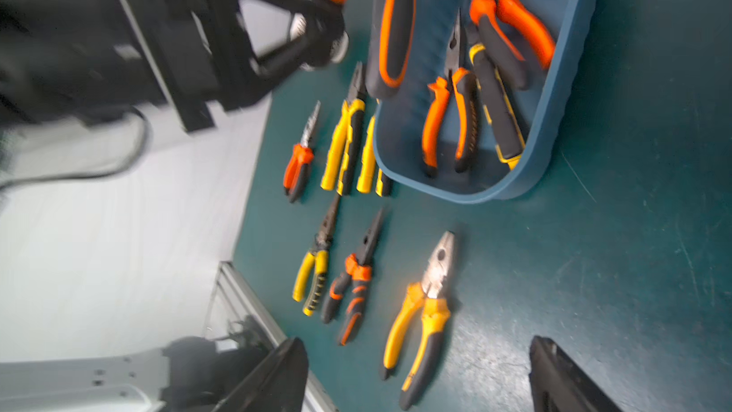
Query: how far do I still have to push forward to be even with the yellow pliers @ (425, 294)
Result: That'd be 5.9 inches.
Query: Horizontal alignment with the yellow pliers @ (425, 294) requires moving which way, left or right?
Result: I'm going with right.
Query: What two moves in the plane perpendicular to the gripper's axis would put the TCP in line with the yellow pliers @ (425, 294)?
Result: Move 0.5 inches right and 4.8 inches down.
